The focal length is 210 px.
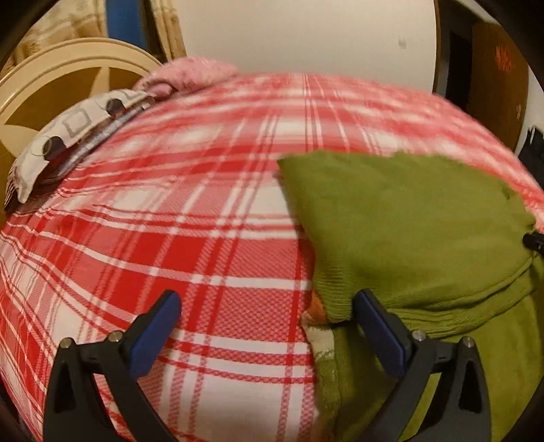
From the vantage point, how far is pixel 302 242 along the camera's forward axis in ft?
0.475

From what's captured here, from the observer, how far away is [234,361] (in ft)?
0.311

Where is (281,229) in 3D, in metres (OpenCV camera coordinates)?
(0.012, -0.002, 0.154)

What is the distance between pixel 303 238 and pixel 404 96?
0.882m

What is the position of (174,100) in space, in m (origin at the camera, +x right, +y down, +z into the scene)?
(-0.331, -0.479, 0.594)

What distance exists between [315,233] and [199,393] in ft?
0.384

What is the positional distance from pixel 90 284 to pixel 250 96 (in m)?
0.526

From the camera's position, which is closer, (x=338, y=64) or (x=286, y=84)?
(x=286, y=84)

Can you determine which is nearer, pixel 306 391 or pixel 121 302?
pixel 306 391

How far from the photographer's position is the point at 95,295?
0.122 m

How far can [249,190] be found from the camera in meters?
0.189

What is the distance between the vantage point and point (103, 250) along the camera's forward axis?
0.153m

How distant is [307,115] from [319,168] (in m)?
0.207

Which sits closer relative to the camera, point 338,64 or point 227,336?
point 227,336

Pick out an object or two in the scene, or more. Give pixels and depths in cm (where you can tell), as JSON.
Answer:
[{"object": "sweater", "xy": [408, 231], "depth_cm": 12.3}, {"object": "cream curved headboard", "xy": [51, 85]}, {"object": "pink cloth", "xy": [190, 75], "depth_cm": 63.9}, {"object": "patterned pillow", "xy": [61, 136]}]

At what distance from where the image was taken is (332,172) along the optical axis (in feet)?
0.561

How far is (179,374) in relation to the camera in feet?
0.291

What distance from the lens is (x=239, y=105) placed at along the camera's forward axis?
40.0 cm
